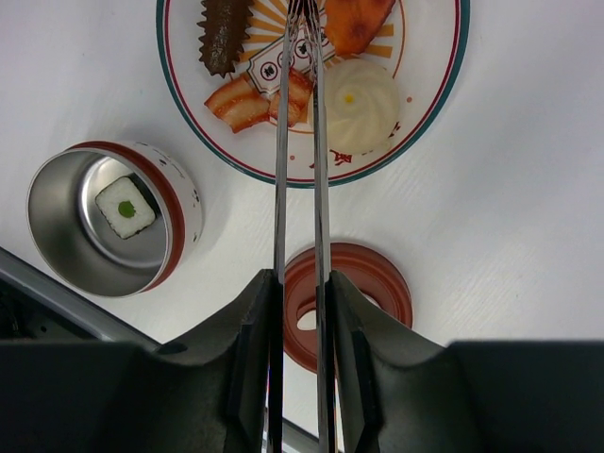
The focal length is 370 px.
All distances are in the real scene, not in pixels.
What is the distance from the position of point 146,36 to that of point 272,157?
129 mm

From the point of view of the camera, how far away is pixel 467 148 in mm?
260

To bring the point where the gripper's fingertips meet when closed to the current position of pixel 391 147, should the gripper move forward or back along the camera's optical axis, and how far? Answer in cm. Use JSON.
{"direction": "forward", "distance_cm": 9.9}

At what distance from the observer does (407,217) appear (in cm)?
28.1

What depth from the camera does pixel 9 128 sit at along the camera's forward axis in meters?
0.307

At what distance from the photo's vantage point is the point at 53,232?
0.282m

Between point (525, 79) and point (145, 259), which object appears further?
point (145, 259)

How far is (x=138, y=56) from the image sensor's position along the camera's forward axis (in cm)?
27.4

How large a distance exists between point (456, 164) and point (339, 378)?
201 millimetres

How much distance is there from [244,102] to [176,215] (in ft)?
0.302

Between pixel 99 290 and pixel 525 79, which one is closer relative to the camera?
pixel 525 79

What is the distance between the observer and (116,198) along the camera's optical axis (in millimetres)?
279

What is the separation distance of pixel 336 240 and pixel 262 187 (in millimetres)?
71

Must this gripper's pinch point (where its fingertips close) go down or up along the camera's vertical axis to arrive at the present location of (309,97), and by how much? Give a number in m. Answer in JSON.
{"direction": "up", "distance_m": 0.107}

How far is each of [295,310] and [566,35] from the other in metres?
0.265

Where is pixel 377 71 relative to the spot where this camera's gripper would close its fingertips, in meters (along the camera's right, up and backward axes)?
(0.045, 0.116, -0.073)

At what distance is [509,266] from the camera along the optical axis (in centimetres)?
28.0

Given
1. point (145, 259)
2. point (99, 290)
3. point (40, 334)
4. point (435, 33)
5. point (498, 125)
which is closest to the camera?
point (435, 33)

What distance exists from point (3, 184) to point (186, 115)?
0.199 metres

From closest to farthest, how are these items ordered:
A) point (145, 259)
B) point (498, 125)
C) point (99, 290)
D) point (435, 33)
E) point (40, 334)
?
point (435, 33)
point (498, 125)
point (99, 290)
point (145, 259)
point (40, 334)

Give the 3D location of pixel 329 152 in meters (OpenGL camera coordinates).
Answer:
(0.017, 0.056, -0.265)

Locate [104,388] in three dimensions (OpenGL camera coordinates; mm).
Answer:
(-18, -14, -32)

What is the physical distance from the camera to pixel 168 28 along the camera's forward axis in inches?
9.75

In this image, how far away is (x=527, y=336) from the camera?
11.60 inches

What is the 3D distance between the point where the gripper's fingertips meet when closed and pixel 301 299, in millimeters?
153

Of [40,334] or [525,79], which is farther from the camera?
[40,334]

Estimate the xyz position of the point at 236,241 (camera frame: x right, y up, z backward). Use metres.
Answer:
(-0.057, -0.009, -0.307)
